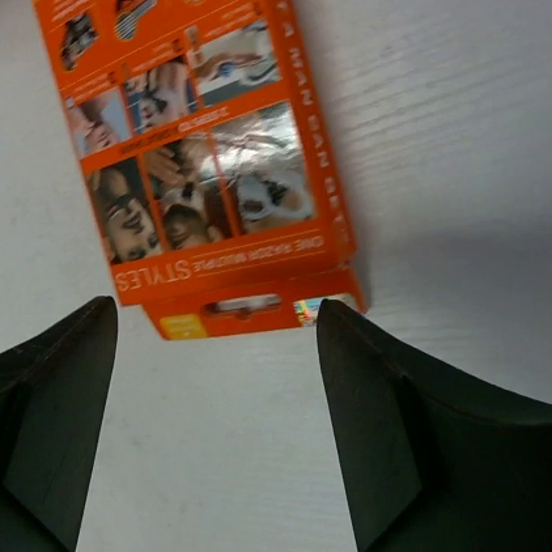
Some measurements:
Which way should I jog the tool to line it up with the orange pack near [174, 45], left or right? left
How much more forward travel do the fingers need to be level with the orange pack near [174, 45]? around 3.4 inches
